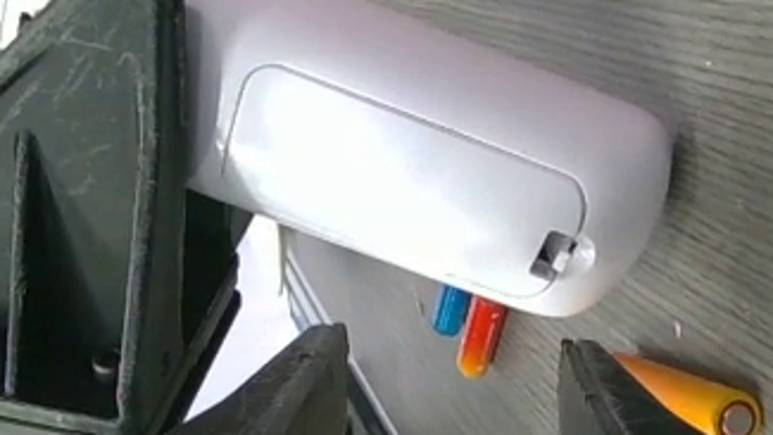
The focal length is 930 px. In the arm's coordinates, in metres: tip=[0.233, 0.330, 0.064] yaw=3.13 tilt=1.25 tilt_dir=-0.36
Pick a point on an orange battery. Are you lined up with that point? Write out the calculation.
Orange battery: pixel (472, 360)
Going straight down, the gripper lands at: (716, 296)
Offset right in the image ≈ -0.098 m
Offset up in the image ≈ -0.084 m
Image right, in the arm's axes = (cos(yaw), sin(yaw)) = (cos(3.13), sin(3.13)) = (-1.000, 0.012)
Image up, in the arm's axes = (-sin(yaw), cos(yaw)) = (-0.012, -1.000)
Move = offset right · image right + offset up · image up = -0.098 · (-1.000, 0.012) + (-0.084) · (-0.012, -1.000) = (0.099, 0.083) m
New position = tip + move = (0.233, 0.330) + (0.099, 0.083) = (0.332, 0.413) m
Length of the move = √(0.099² + 0.083²) = 0.129 m
Lined up (within 0.02 m)? 0.129 ≥ 0.02, so no
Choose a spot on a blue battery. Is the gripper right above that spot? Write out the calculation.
Blue battery: pixel (450, 312)
Going straight down, the gripper lands at: (716, 296)
Offset right in the image ≈ -0.117 m
Offset up in the image ≈ -0.080 m
Image right, in the arm's axes = (cos(yaw), sin(yaw)) = (cos(3.13), sin(3.13)) = (-1.000, 0.012)
Image up, in the arm's axes = (-sin(yaw), cos(yaw)) = (-0.012, -1.000)
Move = offset right · image right + offset up · image up = -0.117 · (-1.000, 0.012) + (-0.080) · (-0.012, -1.000) = (0.118, 0.079) m
New position = tip + move = (0.233, 0.330) + (0.118, 0.079) = (0.351, 0.409) m
Length of the move = √(0.118² + 0.079²) = 0.142 m
Lined up (within 0.02 m)? 0.142 ≥ 0.02, so no
